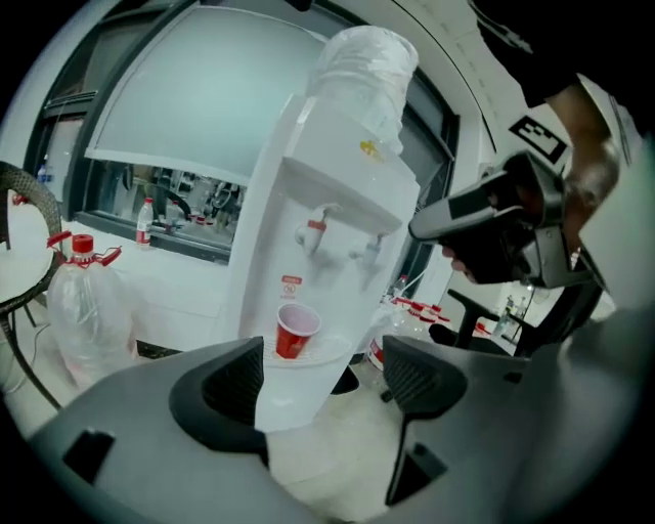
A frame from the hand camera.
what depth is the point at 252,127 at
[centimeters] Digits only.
58.3
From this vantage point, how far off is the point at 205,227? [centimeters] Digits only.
76.9
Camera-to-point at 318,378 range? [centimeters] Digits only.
33.5
